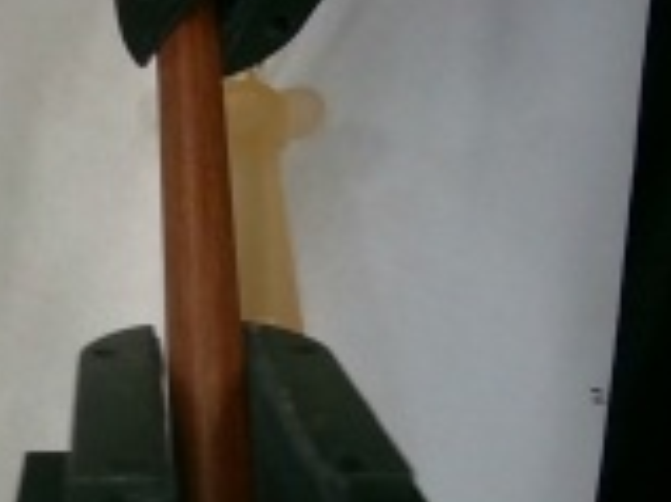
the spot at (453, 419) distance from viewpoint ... 0.16 m.
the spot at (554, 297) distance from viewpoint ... 0.17 m.
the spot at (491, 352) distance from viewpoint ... 0.17 m.
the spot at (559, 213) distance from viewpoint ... 0.18 m.
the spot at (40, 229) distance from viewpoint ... 0.15 m.
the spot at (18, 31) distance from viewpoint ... 0.16 m.
